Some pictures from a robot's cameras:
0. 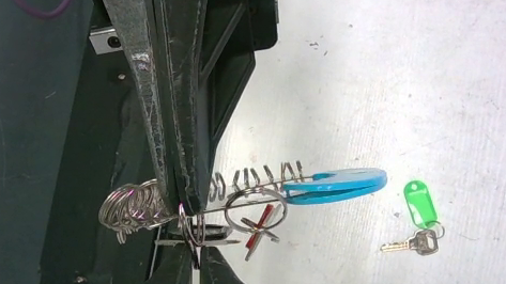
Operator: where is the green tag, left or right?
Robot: right
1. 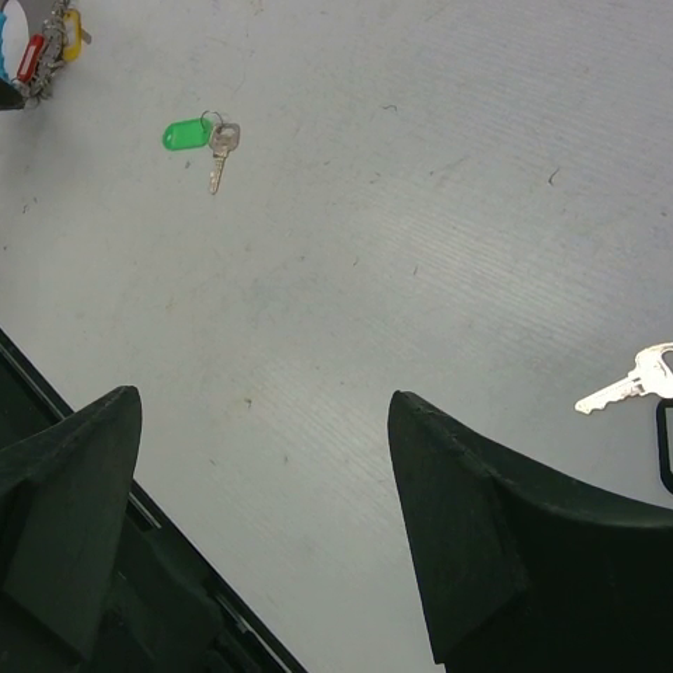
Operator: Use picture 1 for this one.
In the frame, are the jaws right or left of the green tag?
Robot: right
